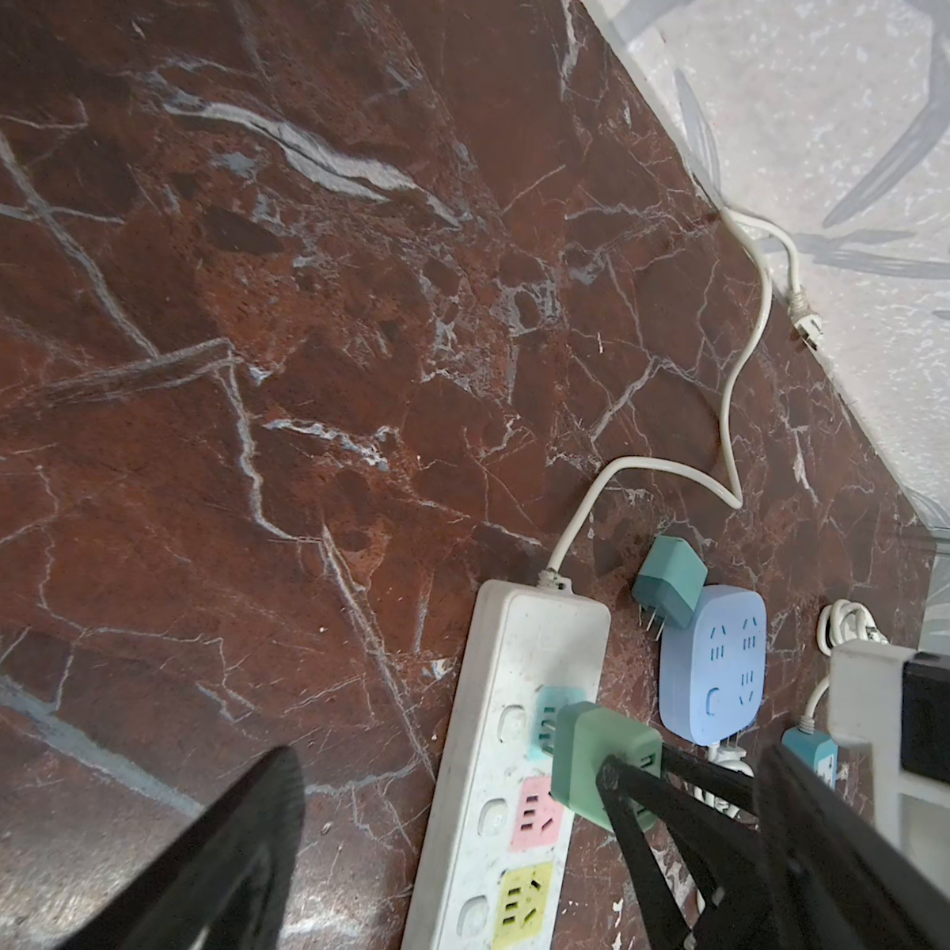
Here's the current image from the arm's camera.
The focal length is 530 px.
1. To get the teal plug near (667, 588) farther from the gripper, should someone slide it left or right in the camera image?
right
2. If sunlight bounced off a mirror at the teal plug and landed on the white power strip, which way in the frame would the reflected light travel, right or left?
left
